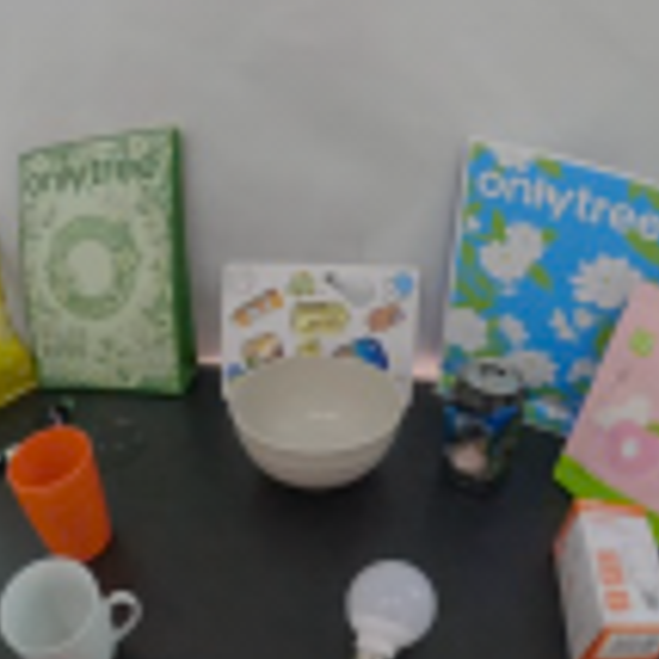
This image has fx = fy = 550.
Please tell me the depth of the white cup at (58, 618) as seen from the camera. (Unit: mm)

305 mm

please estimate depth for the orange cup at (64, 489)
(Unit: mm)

341 mm

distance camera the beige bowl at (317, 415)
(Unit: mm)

522 mm

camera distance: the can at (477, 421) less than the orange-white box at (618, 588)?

Nope

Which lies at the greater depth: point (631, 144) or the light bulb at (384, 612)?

Point (631, 144)

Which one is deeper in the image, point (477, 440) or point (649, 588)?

Point (477, 440)

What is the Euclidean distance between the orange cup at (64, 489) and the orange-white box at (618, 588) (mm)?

390 mm

